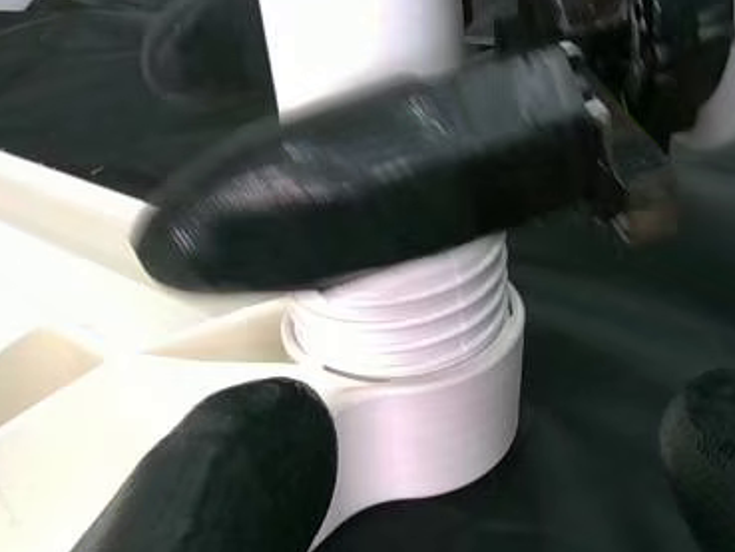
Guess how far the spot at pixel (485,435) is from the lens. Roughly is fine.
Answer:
0.21 m
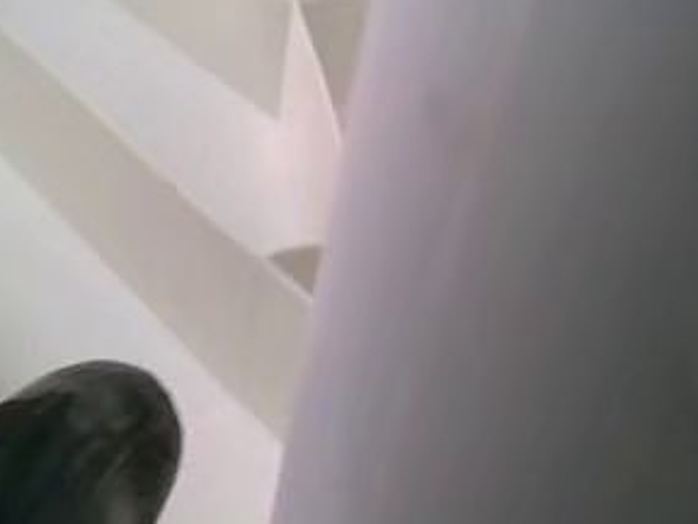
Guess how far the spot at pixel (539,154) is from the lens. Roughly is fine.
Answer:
0.06 m
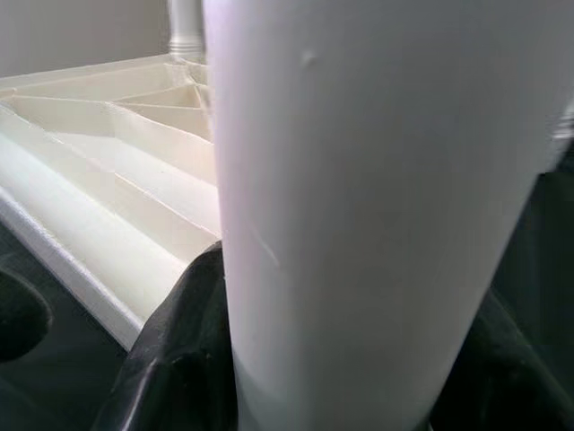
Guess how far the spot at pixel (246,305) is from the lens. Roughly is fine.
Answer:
0.05 m
